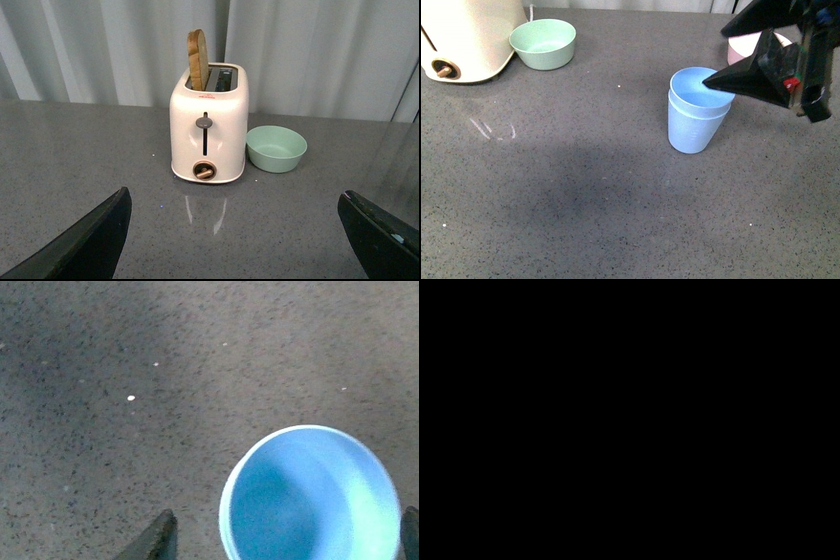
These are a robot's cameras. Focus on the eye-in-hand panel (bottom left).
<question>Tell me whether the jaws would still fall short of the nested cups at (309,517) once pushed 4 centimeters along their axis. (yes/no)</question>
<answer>Yes</answer>
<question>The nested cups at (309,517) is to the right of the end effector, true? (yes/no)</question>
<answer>Yes</answer>
